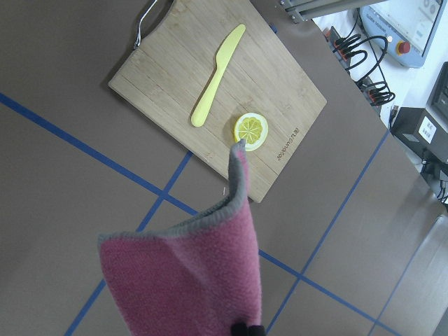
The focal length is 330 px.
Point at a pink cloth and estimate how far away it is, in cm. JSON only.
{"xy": [185, 279], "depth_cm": 16.9}
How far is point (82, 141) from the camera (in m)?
0.440
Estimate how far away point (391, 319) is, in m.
0.977
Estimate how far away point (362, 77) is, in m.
0.786
